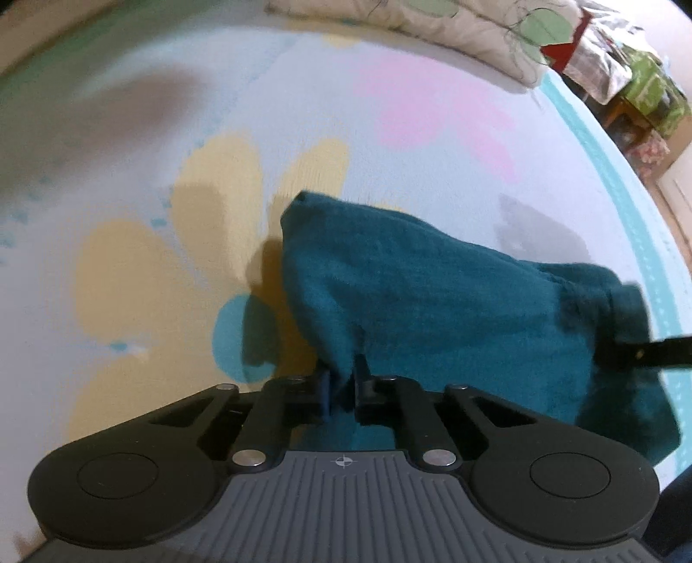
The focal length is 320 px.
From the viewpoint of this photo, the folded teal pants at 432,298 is 15.5 cm away.
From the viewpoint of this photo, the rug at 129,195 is 17.0 cm away.
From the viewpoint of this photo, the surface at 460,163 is 24.9 cm away.
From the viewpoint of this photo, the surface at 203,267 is 16.5 cm away.
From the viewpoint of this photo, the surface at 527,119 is 36.6 cm away.
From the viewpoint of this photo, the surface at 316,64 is 31.2 cm away.
